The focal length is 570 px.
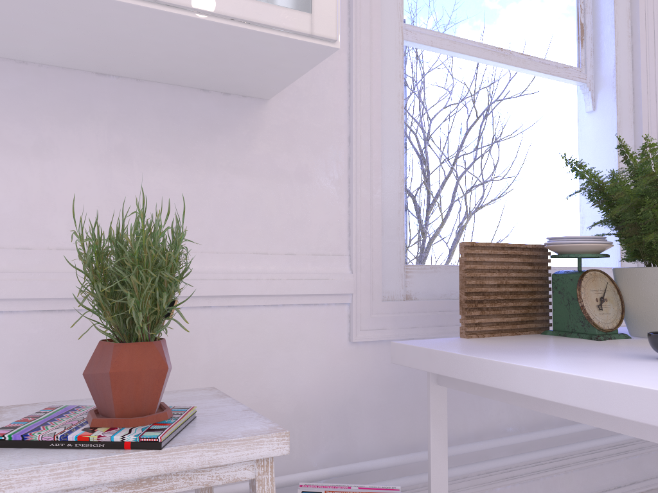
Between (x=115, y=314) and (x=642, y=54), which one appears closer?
(x=115, y=314)

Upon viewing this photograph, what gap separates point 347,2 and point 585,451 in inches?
67.1

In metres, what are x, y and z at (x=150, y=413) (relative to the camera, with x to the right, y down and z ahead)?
(-0.27, 0.25, 0.85)

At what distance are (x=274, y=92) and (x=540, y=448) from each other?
1442 mm

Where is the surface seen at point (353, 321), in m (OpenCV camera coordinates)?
(0.07, 0.21, 1.58)

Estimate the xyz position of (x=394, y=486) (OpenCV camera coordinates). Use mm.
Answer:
(139, 515, 1218)

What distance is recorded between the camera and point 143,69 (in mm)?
1286

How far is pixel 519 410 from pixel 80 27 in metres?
1.66

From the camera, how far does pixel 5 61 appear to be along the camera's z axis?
1.22 meters

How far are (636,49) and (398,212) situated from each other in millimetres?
1355

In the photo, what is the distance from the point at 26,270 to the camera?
3.97 feet

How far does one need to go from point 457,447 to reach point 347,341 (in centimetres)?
47

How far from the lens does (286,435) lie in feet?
2.83

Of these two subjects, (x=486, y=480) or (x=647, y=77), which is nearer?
(x=486, y=480)

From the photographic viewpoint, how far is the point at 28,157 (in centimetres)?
123

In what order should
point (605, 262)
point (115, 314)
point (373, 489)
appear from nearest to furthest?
point (115, 314), point (373, 489), point (605, 262)

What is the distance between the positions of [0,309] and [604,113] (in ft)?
7.24

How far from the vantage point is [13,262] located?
1.21 m

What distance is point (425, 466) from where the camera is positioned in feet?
5.54

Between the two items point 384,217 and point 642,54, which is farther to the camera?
point 642,54

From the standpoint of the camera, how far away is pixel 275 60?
1.23 m

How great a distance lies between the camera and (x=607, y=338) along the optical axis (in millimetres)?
1358

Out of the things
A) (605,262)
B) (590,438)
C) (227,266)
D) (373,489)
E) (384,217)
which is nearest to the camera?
(373,489)
